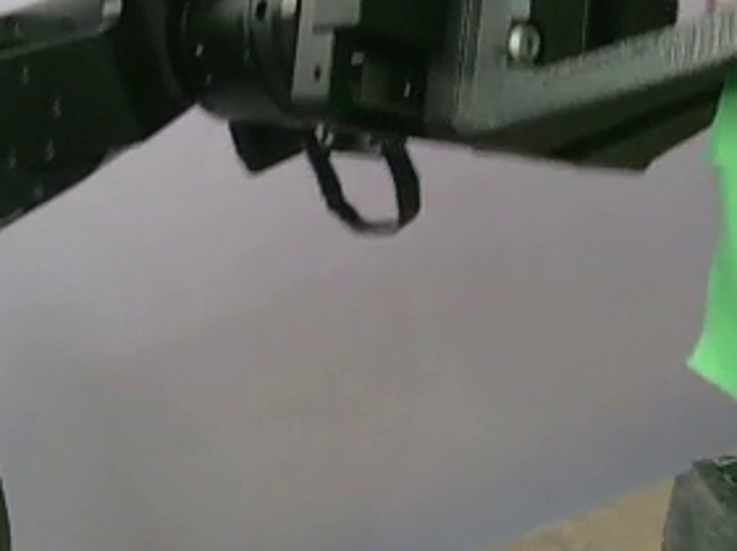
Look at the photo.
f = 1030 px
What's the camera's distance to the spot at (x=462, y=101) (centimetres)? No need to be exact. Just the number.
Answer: 21
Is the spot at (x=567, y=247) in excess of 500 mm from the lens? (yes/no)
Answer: Yes.
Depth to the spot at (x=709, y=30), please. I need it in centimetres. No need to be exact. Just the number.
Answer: 18
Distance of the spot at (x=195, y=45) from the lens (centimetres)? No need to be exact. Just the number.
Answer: 30
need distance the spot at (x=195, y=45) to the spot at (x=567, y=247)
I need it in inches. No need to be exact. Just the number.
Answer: 25
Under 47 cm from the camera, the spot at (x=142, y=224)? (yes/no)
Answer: No.
